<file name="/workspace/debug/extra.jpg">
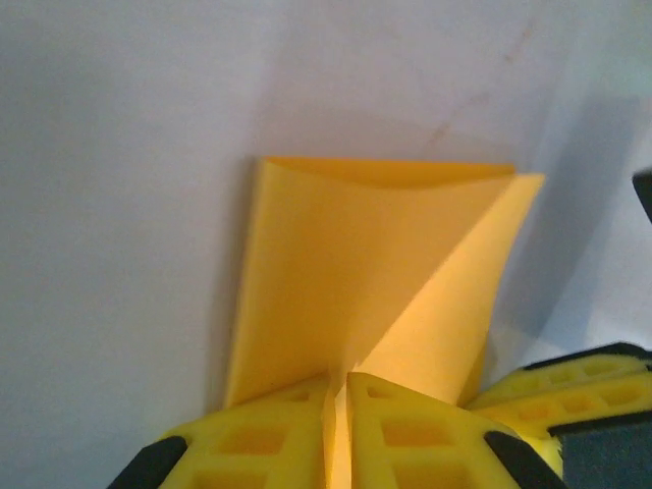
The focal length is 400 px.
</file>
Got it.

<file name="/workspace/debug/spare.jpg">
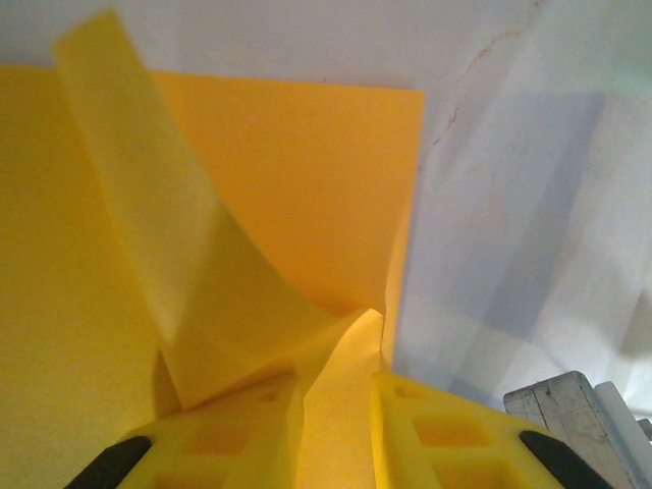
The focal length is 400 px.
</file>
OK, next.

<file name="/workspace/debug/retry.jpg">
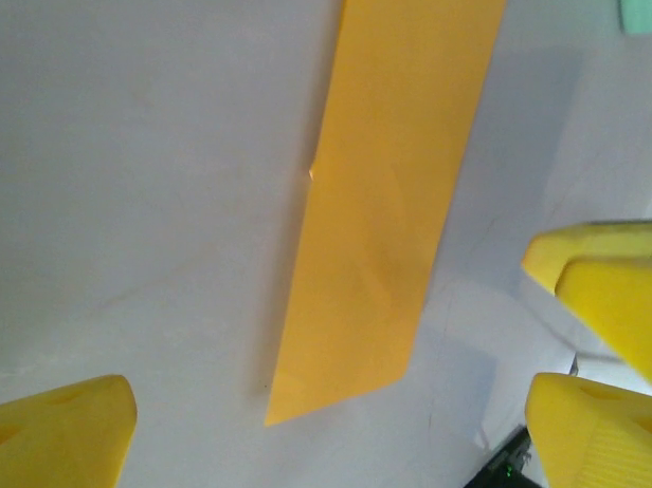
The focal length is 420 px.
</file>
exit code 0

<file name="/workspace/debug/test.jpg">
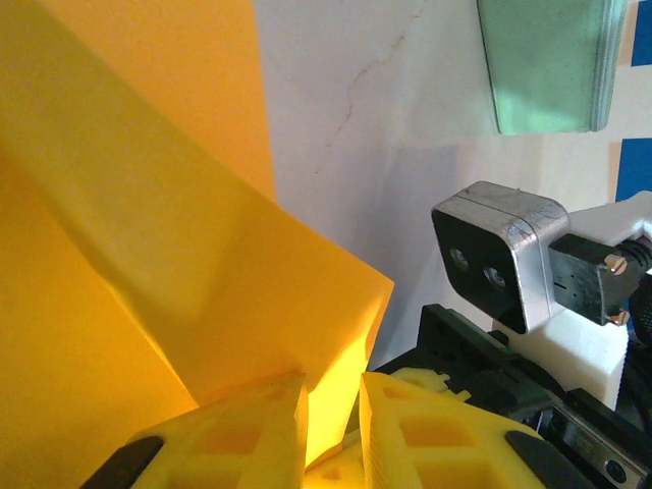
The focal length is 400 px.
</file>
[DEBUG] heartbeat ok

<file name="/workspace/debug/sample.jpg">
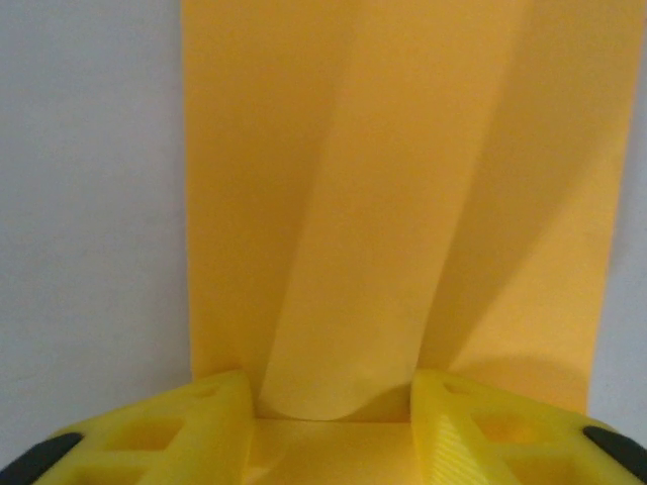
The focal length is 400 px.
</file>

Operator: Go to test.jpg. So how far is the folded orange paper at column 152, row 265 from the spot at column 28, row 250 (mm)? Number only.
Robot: 19
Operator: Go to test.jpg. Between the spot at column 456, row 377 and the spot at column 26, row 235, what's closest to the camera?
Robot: spot at column 26, row 235
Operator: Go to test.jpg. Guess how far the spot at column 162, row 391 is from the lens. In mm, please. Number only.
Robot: 90
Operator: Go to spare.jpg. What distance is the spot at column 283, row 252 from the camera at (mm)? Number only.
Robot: 78
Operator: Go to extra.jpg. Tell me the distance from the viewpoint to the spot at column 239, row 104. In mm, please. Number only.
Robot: 65
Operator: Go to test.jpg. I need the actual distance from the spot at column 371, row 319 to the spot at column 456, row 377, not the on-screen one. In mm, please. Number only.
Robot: 65
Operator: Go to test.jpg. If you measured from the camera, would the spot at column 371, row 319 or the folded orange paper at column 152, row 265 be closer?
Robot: folded orange paper at column 152, row 265
